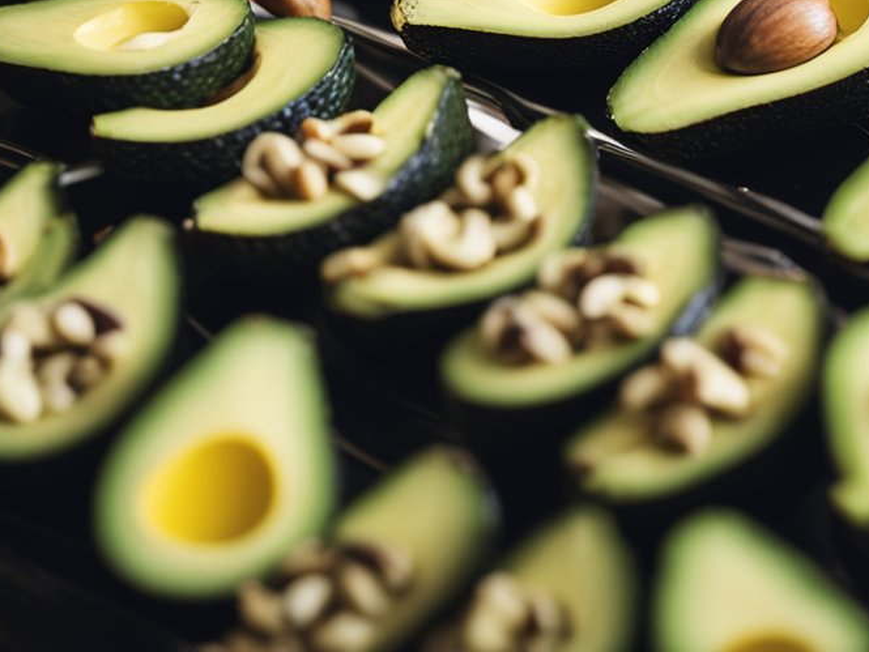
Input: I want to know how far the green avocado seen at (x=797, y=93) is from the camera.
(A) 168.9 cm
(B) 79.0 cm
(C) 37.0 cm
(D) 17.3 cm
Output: B
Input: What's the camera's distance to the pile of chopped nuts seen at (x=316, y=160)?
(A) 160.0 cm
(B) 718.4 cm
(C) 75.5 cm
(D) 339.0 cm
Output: C
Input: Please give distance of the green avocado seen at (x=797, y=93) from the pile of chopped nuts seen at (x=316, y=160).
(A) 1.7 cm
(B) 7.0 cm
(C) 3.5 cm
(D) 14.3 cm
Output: D
